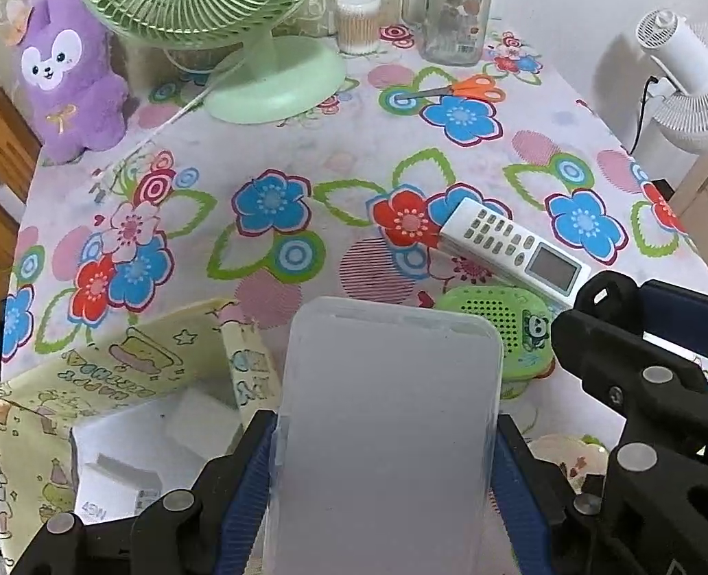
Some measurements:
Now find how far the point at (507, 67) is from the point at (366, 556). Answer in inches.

Close to 21.5 inches.

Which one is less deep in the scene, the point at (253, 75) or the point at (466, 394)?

The point at (466, 394) sits closer.

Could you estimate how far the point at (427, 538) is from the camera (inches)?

The point at (427, 538) sits about 3.6 inches away.

